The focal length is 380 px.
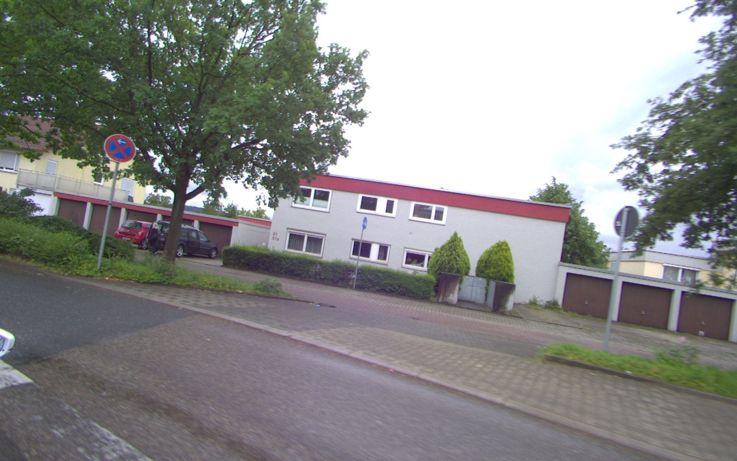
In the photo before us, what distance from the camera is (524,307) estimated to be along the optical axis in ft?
62.6

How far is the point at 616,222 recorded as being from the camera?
7.40 m

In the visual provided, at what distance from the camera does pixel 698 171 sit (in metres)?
8.15

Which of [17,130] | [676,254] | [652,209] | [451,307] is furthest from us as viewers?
[676,254]

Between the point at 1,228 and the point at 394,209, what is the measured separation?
16.8 metres

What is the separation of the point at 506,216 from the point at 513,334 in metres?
10.4

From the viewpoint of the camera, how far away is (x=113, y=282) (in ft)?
26.3

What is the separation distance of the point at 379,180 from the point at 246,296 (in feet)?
44.1

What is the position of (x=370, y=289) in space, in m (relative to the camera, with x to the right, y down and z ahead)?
(0.02, 2.13, 17.27)

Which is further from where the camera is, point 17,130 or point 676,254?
point 676,254

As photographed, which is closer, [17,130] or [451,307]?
[451,307]

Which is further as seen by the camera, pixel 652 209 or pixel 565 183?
pixel 565 183

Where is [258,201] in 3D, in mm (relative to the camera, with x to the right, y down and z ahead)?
(-4741, -1582, 16056)

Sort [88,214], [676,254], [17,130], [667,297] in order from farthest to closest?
[676,254] > [88,214] > [667,297] > [17,130]

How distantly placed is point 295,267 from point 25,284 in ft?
38.3

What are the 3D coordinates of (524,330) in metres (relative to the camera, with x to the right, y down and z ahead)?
(5.31, 2.98, 13.02)

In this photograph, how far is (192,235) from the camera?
66.7ft

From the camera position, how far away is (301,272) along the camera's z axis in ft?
58.7

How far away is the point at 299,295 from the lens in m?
13.4

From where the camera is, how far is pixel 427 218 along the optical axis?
2487cm

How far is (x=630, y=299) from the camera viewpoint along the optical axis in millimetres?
19692

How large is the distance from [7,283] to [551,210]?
21.4 m

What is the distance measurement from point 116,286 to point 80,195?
77.3 ft
